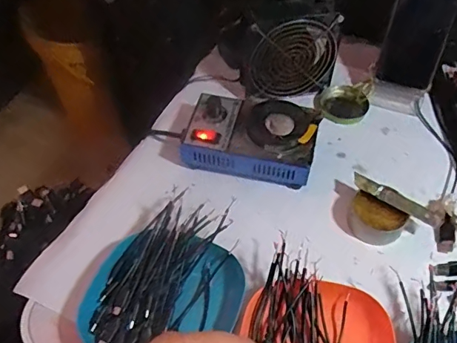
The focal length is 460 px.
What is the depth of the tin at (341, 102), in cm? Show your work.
Endpoints: (313, 104), (369, 104)
Actual size ≈ 7.5 cm
Size in pixels = 369 − 313 = 56 px
Distance from the camera = focal length × actual size / size in pixels = 460 × 7.5 / 56 = 61.6 cm
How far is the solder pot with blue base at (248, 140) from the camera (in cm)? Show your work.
Endpoints: (186, 126), (314, 152)
Actual size ≈ 15.4 cm
Size in pixels = √((314 − 186)² + (152 − 126)²) = 131 px
Distance from the camera = focal length × actual size / size in pixels = 460 × 15.4 / 131 = 54.1 cm
